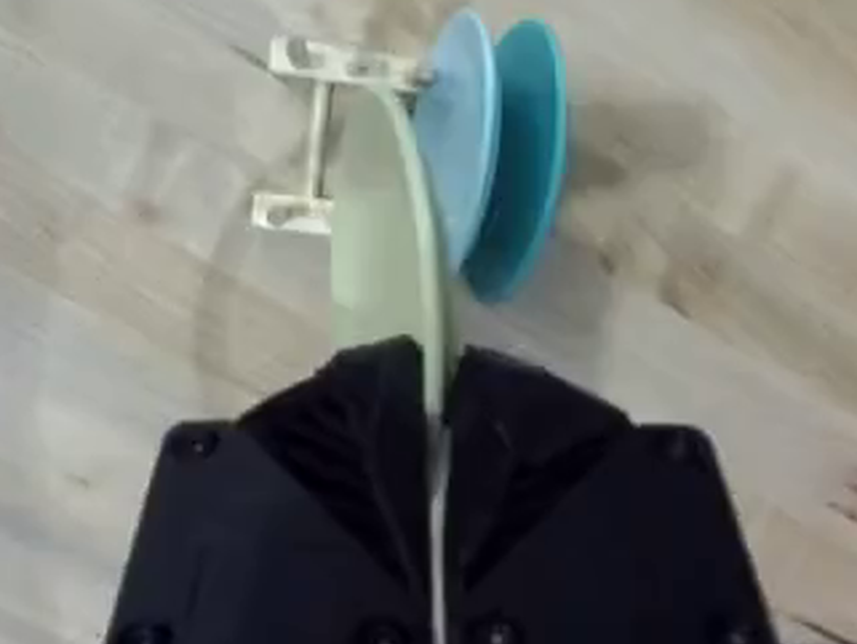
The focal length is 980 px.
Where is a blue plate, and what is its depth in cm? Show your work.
Location: (532, 60)
Endpoints: (503, 298), (544, 25)
Size in the image = sqrt((544 - 503)^2 + (298 - 25)^2) = 276 px
Physical size: about 10.2 cm
Depth = focal length * physical size / size in the image = 980 * 10.2 / 276 = 36.2 cm
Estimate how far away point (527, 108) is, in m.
0.37
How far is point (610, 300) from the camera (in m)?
0.47
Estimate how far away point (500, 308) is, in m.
0.47
